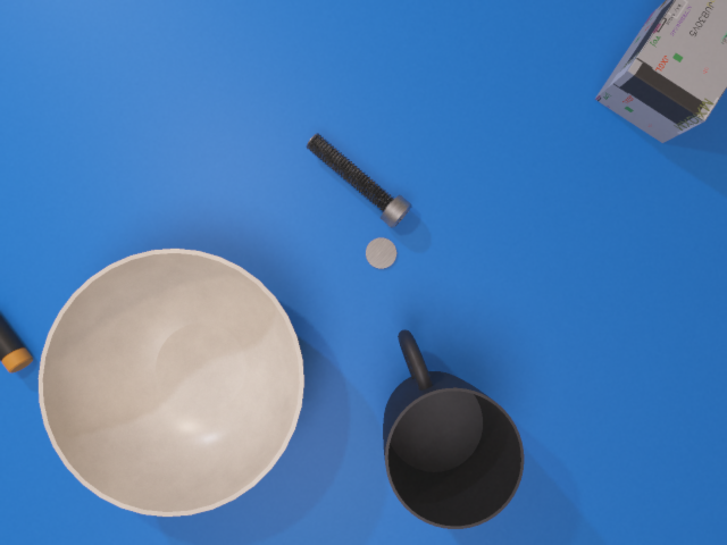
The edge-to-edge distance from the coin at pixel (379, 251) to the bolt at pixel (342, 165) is 0.4 in.
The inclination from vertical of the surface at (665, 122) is 0°.
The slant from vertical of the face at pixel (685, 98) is 89°.
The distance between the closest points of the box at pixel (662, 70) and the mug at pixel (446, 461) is 9.8 in.
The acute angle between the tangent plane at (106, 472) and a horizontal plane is 73°.
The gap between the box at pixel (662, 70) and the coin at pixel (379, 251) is 8.2 in.
